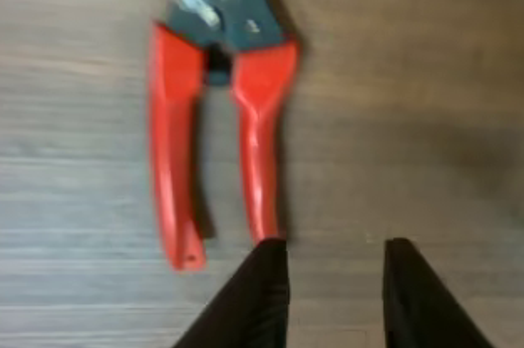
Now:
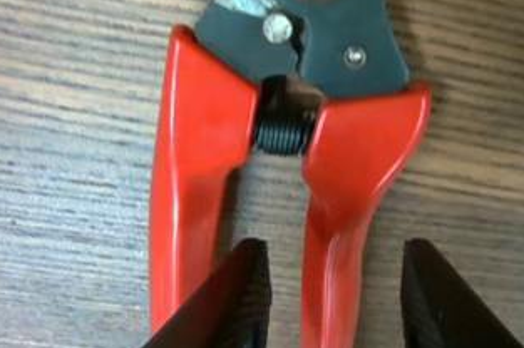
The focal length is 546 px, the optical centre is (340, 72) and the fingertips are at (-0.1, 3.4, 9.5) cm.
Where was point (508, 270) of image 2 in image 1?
[365, 152]
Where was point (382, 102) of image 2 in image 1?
[270, 49]
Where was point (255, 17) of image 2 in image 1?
[196, 11]
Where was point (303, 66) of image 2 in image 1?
[226, 35]
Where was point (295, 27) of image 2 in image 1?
[219, 16]
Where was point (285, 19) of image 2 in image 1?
[213, 11]
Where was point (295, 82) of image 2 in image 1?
[222, 45]
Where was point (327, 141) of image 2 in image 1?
[243, 73]
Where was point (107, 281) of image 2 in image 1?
[124, 185]
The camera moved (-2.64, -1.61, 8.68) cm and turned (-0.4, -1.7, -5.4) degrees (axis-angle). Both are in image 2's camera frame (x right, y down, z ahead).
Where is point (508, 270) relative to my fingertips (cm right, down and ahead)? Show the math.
Same point in image 1: (365, 152)
Lens distortion: small
With the camera's turn undone = (365, 152) rotated by (0.4, 1.7, 5.4) degrees = (374, 151)
Shift in x = 374 - 508 = -134 px
Pixels from centre = 374 - 340 = 34 px
Depth = (focal length * move right - pixels from centre * move ahead) / shift = (546 * (-2.64) - 34 * 8.68) / (-134) = (-1441.44 - 295.12) / (-134) = -1736.56 / (-134) = 13.0 cm
Right of the camera = (x - centre x) * depth / focal length = (508 - 340) * 13.0 / 546 = 4.0 cm
Down from the camera = (y - centre y) * depth / focal length = (270 - 72) * 13.0 / 546 = 4.7 cm
From the fingertips = (right, down, depth) - fingertips = (4.0, 4.7, 13.0) - (-0.1, 3.4, 9.5) = (4.1, 1.3, 3.5) cm
If I closed now, would that point be between the fingertips? no
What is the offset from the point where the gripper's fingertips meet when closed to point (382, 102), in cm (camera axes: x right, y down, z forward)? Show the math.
Same point in image 1: (270, 49)
Lens distortion: small
With the camera's turn undone = (270, 49) rotated by (0.4, 1.7, 5.4) degrees = (289, 40)
Shift in x = 289 - 382 = -93 px
Pixels from centre = 289 - 340 = -51 px
Depth = (focal length * move right - pixels from centre * move ahead) / shift = (546 * (-2.64) - (-51) * 8.68) / (-93) = (-1441.44 - (-442.68)) / (-93) = -998.76 / (-93) = 10.7 cm
Right of the camera = (x - centre x) * depth / focal length = (382 - 340) * 10.7 / 546 = 0.8 cm
Down from the camera = (y - centre y) * depth / focal length = (102 - 72) * 10.7 / 546 = 0.6 cm
From the fingertips = (right, down, depth) - fingertips = (0.8, 0.6, 10.7) - (-0.1, 3.4, 9.5) = (0.9, -2.8, 1.2) cm
If I closed now, would that point be between the fingertips? no
